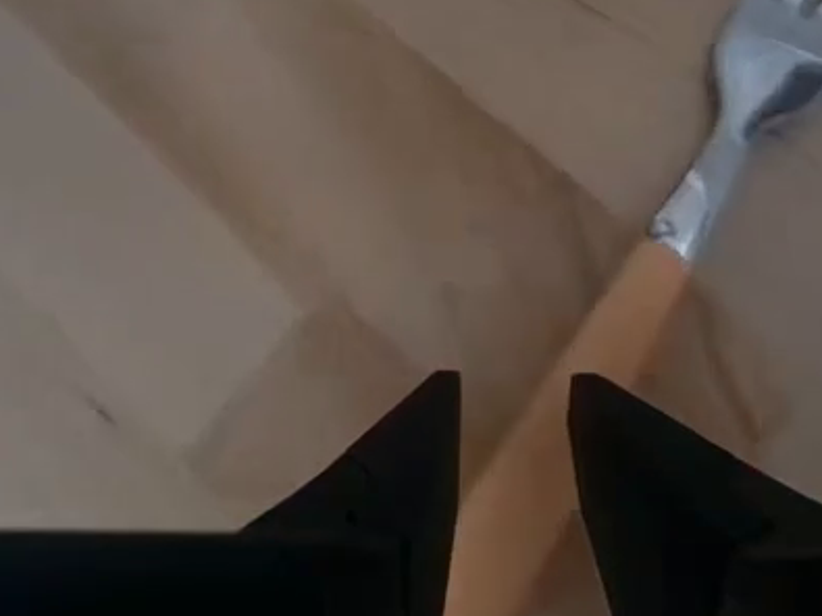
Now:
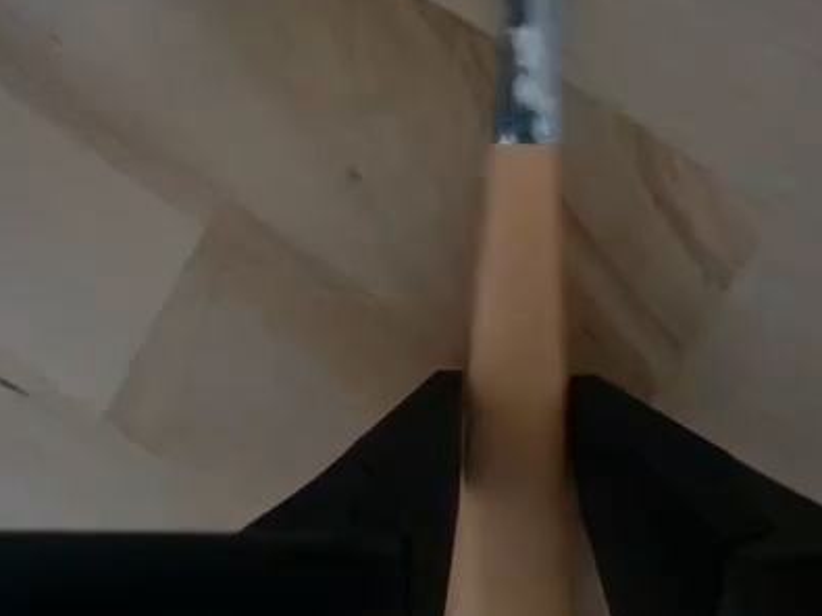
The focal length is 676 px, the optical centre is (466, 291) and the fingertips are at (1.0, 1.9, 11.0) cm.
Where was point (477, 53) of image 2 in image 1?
[575, 211]
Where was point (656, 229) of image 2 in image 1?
[706, 379]
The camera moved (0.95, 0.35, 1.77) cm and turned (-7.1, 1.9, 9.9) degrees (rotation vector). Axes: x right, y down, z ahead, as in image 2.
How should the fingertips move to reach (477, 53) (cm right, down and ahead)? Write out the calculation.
Same point in image 1: (575, 211)
Lens distortion: small
Without the rotation = (575, 211) rotated by (7.1, -1.9, -9.9) degrees = (532, 109)
Disparity in y = 109 - 53 = 56 px
Pixels from centre = 109 - 291 = -182 px
Depth = (focal length * move down - pixels from centre * move ahead) / disparity = (676 * 0.35 - (-182) * 1.77) / 56 = (236.6 - (-322.14)) / 56 = 558.74 / 56 = 10.0 cm
Right of the camera = (x - centre x) * depth / focal length = (477 - 466) * 10.0 / 676 = 0.2 cm
Down from the camera = (y - centre y) * depth / focal length = (53 - 291) * 10.0 / 676 = -3.5 cm
From the fingertips = (right, down, depth) - fingertips = (0.2, -3.5, 10.0) - (1.0, 1.9, 11.0) = (-0.8, -5.4, -1.0) cm
Between the fingers? no
